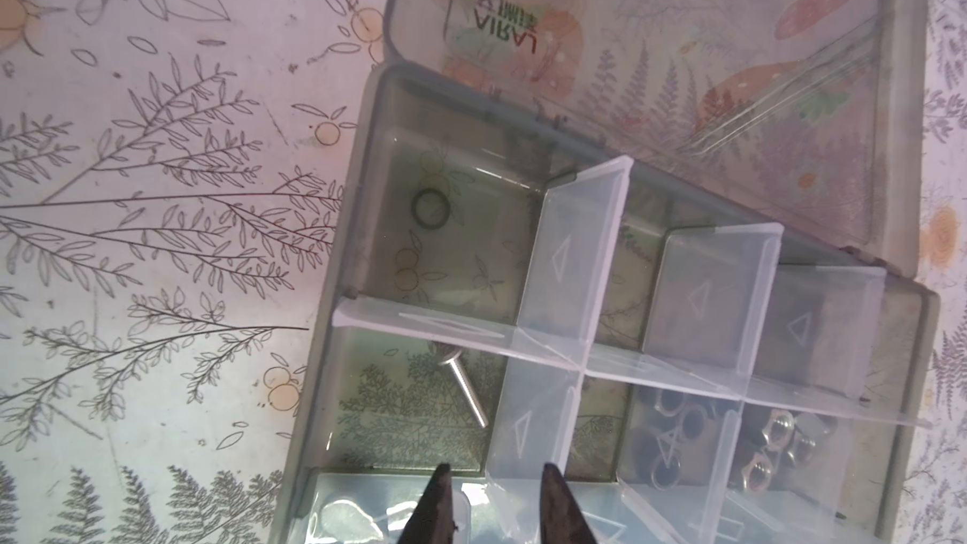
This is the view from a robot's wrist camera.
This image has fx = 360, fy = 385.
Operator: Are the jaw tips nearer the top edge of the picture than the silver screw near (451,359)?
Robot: no
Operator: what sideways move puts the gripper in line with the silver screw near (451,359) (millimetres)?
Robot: 21 mm to the left
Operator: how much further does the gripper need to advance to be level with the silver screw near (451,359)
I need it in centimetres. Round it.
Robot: 6 cm
